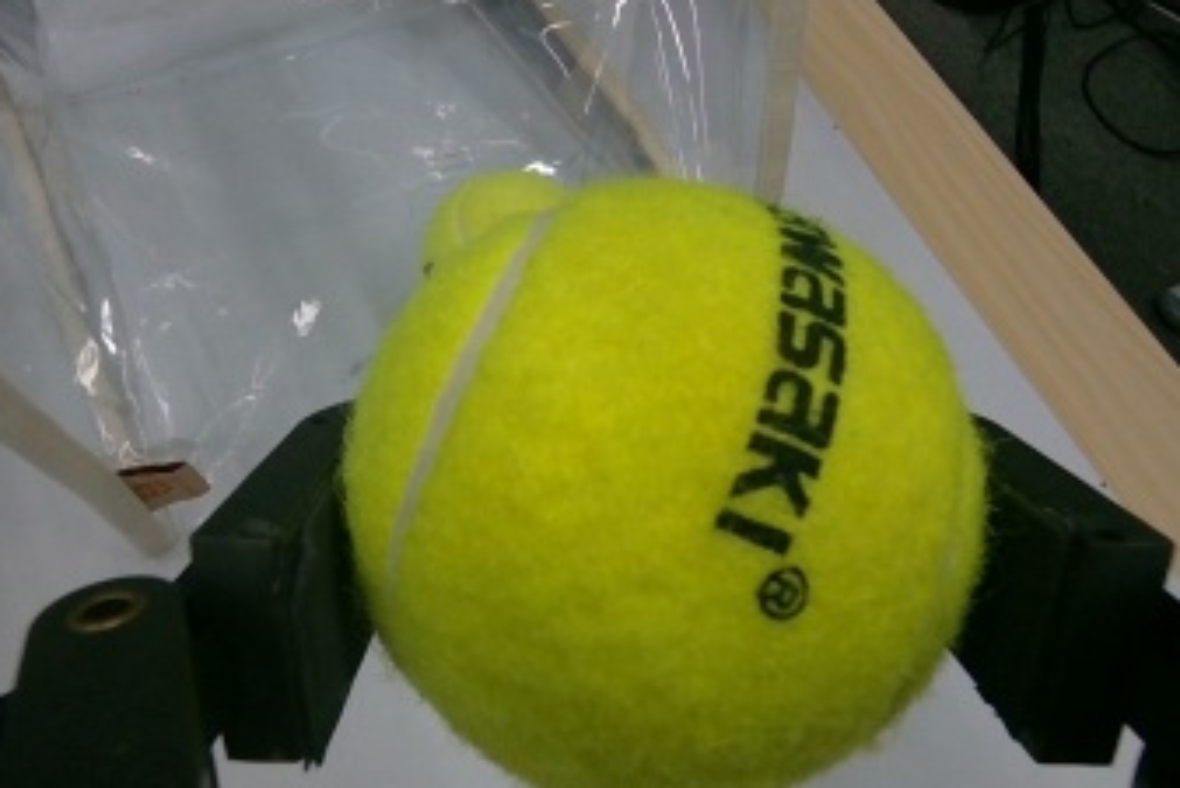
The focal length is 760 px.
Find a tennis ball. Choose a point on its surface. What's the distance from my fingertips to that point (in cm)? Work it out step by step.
Where the fingertips would meet: at (635, 460), depth ≈ 11.2 cm
Tennis ball: at (667, 464), depth ≈ 6.0 cm
Forward = object depth - fingertip depth = 6.0 - 11.2 = -5.2 cm
Right of the fingertips ≈ -0.2 cm
Down from the fingertips ≈ -0.4 cm
Total distance = √(forward² + right² + down²) = √((-5.2)² + (-0.2)² + (-0.4)²) = 5.2 cm
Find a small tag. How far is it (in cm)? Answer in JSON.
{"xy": [162, 481], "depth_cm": 21.5}
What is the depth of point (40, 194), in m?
0.302
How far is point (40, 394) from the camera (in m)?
0.272
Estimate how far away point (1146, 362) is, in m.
0.357
